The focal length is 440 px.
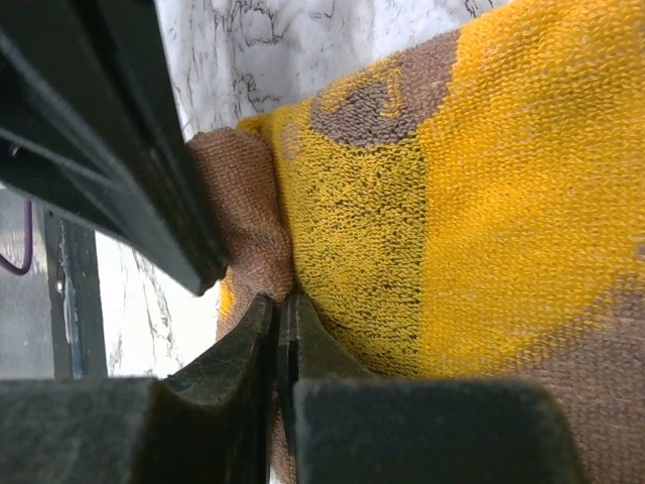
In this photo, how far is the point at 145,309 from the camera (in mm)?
252

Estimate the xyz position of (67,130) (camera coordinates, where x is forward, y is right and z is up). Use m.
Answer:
(0.114, -0.069, 0.030)

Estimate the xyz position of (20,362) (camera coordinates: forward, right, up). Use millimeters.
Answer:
(488, -352, -140)

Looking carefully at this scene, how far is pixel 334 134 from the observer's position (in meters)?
0.12

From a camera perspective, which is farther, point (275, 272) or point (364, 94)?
point (275, 272)

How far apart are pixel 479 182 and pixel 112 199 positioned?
9.9 centimetres

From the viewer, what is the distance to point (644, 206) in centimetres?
7.9

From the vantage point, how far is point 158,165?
113mm

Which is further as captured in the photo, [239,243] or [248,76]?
[248,76]

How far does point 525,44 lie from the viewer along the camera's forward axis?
0.09 m

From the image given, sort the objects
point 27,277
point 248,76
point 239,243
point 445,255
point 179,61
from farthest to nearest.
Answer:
point 27,277 > point 179,61 > point 248,76 > point 239,243 > point 445,255

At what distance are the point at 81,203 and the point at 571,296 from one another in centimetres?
13.3

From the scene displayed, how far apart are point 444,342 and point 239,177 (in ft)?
0.25

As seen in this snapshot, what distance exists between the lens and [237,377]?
7.5 cm

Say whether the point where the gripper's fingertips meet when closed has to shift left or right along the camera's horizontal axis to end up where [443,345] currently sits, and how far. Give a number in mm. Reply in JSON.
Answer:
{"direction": "right", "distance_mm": 42}

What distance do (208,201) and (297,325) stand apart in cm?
4.4

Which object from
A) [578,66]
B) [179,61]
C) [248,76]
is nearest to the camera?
[578,66]

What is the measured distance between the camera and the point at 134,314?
0.869ft

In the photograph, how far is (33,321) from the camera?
0.44m

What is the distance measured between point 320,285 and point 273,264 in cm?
1.8

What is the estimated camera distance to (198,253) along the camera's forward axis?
0.12 meters

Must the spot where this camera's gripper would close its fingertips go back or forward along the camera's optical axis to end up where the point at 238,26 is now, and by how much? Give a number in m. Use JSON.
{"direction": "forward", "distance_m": 0.042}

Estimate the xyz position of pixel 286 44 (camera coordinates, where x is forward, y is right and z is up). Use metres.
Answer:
(0.167, -0.014, 0.076)

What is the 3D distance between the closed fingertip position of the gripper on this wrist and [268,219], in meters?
0.03

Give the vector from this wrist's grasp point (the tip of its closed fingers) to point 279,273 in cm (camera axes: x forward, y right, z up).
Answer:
(-1.1, 0.0, 0.9)

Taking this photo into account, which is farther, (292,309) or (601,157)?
(292,309)

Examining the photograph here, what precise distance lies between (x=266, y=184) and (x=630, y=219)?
0.10m
